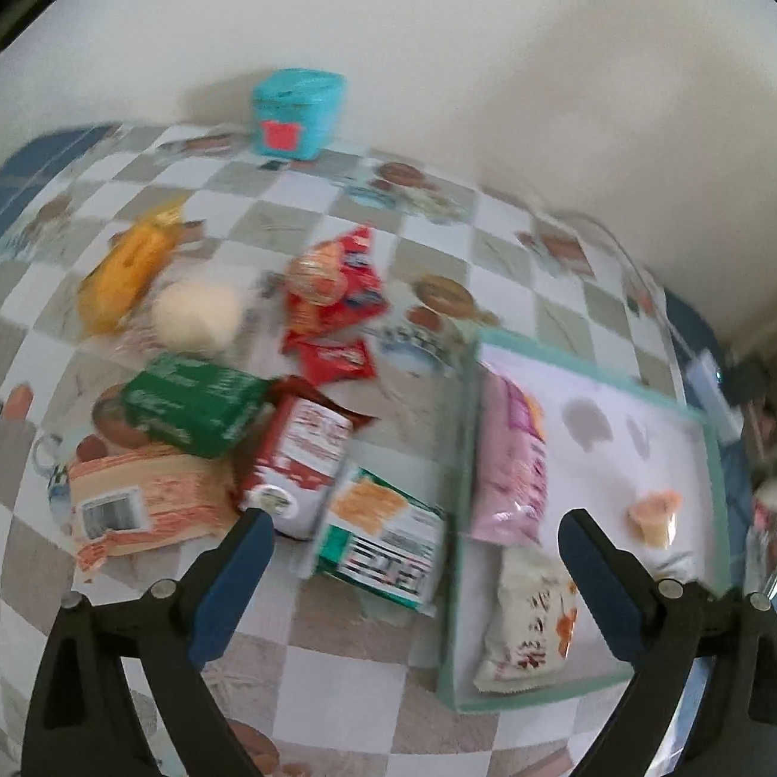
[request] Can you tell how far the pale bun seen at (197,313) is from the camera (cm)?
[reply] Estimated at 17.2 cm.
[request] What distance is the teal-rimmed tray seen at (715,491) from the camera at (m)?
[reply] The camera is 0.276 m from the teal-rimmed tray seen at (715,491).
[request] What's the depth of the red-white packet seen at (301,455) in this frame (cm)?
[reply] It's roughly 17.1 cm from the lens.
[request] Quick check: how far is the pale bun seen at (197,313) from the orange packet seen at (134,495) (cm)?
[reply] Best guess: 10.2 cm.
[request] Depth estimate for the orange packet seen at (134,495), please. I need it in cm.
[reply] That's 12.9 cm.
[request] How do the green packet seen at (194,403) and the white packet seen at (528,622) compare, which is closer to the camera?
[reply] The green packet sits closer.
